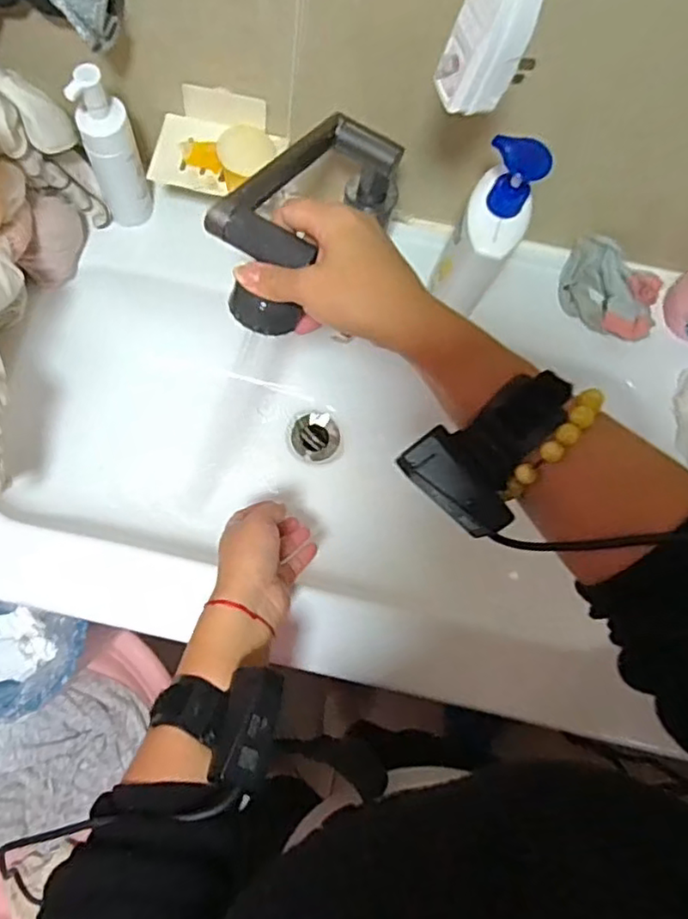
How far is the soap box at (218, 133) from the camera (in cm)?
58.9
